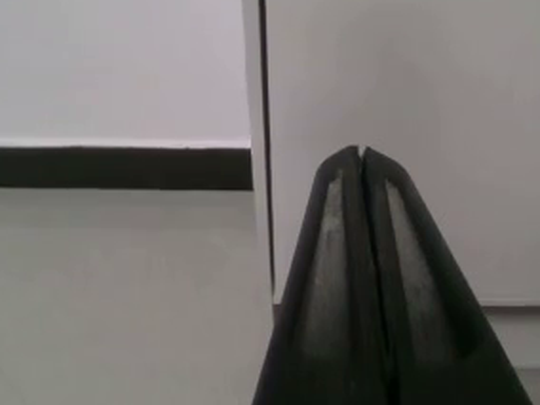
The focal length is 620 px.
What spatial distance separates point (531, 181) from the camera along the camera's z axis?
369 mm

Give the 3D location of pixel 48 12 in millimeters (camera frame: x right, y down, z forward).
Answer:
(-202, -174, 575)

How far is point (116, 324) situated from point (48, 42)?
0.914 feet

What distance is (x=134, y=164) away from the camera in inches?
27.24

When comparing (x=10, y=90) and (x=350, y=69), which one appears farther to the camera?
(x=10, y=90)

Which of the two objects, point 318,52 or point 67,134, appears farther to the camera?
point 67,134

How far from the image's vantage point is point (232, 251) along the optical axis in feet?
2.164

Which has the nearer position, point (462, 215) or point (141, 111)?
point (462, 215)

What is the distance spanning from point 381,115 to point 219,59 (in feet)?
0.996

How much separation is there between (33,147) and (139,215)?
0.136 m

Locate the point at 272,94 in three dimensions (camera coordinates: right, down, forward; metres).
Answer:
(0.002, -0.057, 0.324)

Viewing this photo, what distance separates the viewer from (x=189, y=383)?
0.577 metres

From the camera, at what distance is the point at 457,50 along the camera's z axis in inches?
11.88

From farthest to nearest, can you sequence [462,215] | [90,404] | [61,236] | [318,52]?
1. [61,236]
2. [90,404]
3. [462,215]
4. [318,52]

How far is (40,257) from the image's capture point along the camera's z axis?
665 mm

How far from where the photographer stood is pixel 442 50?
30.2cm

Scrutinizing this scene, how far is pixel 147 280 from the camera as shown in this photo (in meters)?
0.643

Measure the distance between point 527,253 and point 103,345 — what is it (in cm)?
39.7

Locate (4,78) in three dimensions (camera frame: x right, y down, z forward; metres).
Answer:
(-0.265, -0.124, 0.632)

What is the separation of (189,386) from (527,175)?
362 mm

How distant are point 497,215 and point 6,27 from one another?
47.2cm

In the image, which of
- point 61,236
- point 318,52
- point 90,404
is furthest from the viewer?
point 61,236

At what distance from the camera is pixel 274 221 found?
39.7 cm
